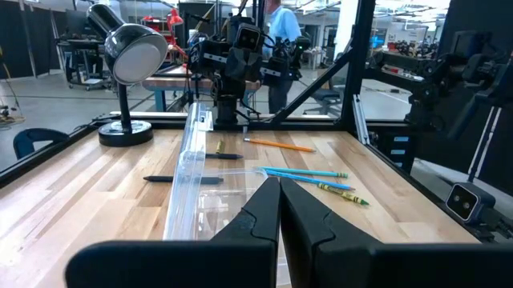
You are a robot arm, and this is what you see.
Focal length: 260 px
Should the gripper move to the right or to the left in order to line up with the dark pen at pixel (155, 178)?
left
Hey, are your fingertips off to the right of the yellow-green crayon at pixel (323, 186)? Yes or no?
No
